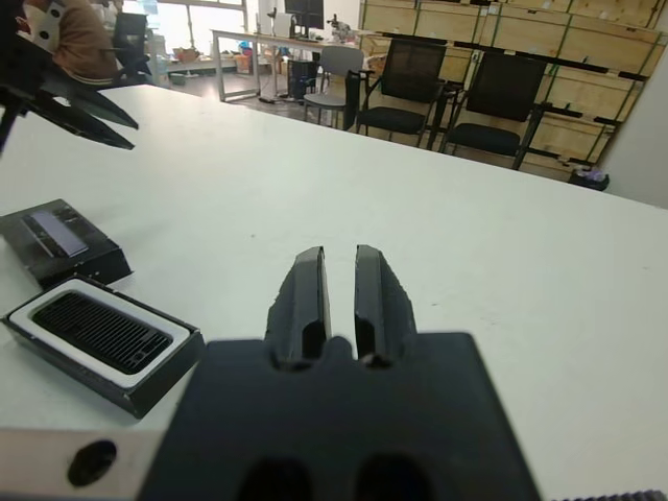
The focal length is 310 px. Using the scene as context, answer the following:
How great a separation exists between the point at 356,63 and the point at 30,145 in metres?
2.73

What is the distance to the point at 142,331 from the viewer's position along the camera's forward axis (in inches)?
7.05

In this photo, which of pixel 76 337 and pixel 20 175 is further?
pixel 20 175

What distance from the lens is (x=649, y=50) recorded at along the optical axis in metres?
1.90

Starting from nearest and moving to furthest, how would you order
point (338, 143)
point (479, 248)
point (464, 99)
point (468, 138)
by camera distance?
point (479, 248), point (338, 143), point (468, 138), point (464, 99)

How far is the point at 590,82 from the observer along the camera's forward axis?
2140mm

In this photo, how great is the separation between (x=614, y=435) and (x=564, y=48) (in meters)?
2.89

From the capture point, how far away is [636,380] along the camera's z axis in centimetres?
21.2

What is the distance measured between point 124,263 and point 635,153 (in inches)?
114.30

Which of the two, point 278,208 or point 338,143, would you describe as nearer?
point 278,208

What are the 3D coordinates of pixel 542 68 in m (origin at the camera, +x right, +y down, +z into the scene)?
(1.393, -1.411, 2.162)

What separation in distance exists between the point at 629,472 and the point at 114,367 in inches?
11.06

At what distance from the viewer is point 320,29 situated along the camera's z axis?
3.88 m

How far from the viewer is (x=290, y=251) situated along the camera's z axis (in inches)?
11.52

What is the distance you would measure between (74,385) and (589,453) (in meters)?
0.29

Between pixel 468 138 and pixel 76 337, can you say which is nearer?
pixel 76 337

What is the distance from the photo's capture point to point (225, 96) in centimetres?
383.4

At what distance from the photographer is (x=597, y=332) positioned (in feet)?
0.81

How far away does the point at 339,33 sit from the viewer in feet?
11.73

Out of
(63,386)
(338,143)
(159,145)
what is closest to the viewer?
(63,386)

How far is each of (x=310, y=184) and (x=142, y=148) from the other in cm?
26.5

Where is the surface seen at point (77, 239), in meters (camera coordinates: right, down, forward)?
(-0.202, -0.021, 0.232)

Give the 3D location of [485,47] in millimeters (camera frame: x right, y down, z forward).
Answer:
(1112, -1742, 2427)
